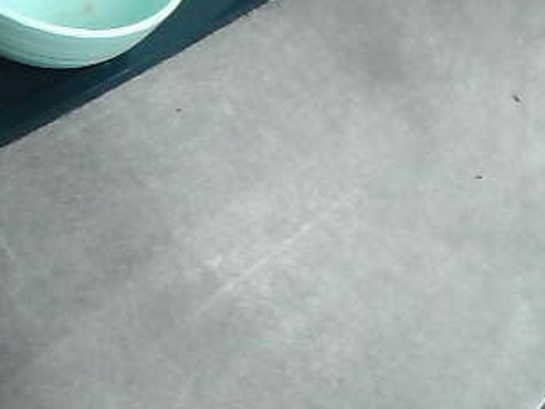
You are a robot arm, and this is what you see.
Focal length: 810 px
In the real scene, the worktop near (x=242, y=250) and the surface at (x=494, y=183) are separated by 17 cm, point to point.
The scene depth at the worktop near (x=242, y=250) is 37 cm.
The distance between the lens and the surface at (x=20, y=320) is 31 cm.
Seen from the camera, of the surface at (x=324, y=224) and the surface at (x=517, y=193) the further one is the surface at (x=517, y=193).
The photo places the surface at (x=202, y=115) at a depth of 39 cm.
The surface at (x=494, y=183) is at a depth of 47 cm.
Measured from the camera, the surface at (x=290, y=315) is 37 cm away.
